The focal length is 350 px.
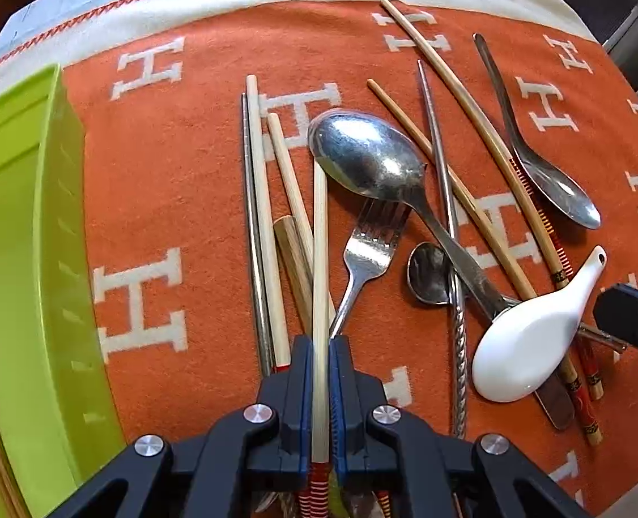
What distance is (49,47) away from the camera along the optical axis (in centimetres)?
18.4

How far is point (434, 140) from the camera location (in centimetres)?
16.5

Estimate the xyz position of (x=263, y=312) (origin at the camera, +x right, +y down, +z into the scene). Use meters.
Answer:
(-0.022, 0.022, 0.140)

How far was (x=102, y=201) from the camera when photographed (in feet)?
0.495

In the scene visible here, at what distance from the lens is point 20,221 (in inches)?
5.62

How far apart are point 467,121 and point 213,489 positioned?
8.05 inches

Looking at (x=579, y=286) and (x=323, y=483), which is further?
(x=579, y=286)

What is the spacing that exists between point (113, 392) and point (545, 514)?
0.526ft

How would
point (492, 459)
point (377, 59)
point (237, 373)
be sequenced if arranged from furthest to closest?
point (377, 59), point (237, 373), point (492, 459)

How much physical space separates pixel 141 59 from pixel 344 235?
0.175 metres

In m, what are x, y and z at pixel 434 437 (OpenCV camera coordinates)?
(0.027, 0.041, 0.070)

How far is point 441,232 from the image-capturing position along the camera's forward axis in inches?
5.68

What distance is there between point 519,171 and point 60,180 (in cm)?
23.3

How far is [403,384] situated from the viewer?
0.137 metres

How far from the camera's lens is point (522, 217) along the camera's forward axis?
16.3 cm

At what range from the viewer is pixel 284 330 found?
0.137 meters

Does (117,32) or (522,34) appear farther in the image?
(522,34)

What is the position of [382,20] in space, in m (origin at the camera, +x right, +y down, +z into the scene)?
(0.045, -0.167, 0.200)

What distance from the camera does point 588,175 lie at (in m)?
0.178

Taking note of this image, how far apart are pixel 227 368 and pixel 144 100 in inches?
6.10

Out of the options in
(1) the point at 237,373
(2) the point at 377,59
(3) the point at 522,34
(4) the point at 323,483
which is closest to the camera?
(4) the point at 323,483

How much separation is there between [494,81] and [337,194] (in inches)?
5.16
